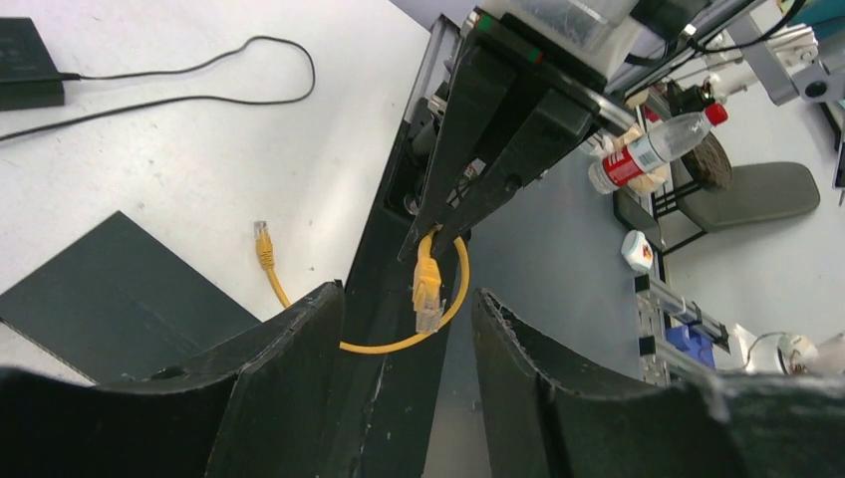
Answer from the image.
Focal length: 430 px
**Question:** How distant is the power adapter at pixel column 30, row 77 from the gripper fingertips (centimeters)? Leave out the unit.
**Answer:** 36.0

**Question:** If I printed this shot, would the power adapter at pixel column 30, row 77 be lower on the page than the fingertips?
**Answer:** no

